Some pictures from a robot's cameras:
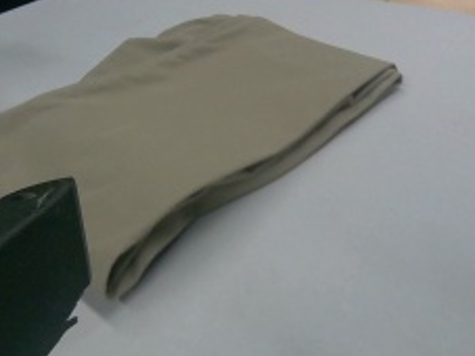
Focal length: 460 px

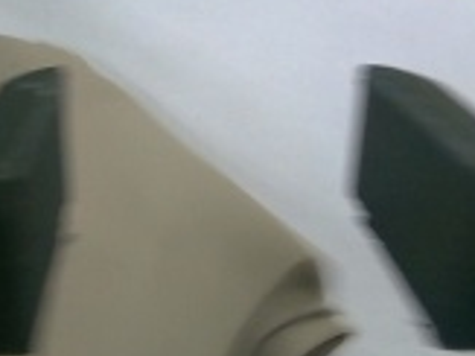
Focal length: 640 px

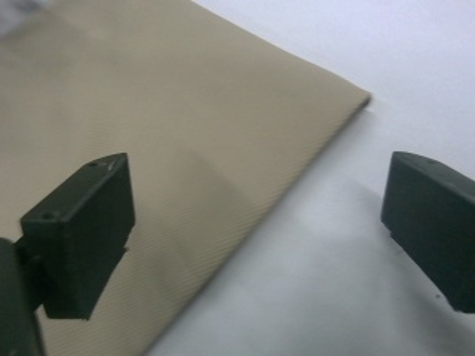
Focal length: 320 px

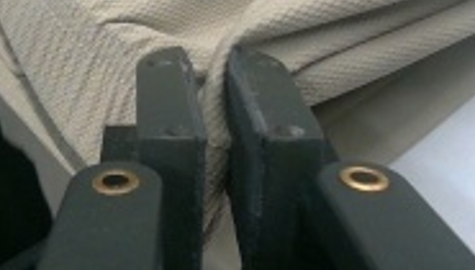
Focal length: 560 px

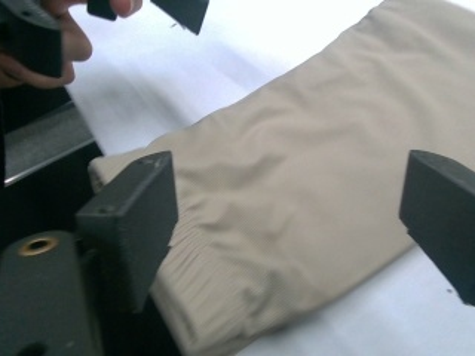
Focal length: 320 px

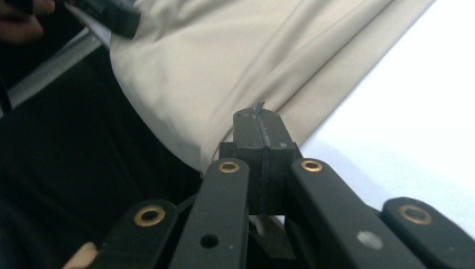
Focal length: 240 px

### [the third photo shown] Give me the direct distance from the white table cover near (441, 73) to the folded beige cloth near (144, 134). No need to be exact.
5 inches.

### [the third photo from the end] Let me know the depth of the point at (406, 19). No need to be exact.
5 inches.

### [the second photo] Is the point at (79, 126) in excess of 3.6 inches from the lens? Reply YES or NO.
YES.

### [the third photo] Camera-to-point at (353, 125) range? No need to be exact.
5 inches.

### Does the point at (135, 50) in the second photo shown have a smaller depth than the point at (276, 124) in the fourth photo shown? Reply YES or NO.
NO.

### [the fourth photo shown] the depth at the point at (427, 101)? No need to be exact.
6 inches.

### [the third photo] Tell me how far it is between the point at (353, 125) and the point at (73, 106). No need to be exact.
5 inches.

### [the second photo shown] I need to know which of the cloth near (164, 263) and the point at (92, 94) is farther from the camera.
The point at (92, 94).

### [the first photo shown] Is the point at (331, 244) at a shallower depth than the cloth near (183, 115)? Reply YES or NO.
YES.

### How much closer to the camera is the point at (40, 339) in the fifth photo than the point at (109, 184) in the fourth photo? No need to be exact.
1 inch.

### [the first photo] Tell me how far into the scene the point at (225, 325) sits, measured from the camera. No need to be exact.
7 inches.

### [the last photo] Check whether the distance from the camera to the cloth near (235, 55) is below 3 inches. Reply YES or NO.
NO.

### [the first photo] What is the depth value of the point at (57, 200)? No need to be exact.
3 inches.

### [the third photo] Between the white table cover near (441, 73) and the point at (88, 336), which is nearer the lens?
The point at (88, 336).

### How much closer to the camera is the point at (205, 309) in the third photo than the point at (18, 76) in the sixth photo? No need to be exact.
40 inches.

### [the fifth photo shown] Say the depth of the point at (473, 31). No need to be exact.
11 inches.

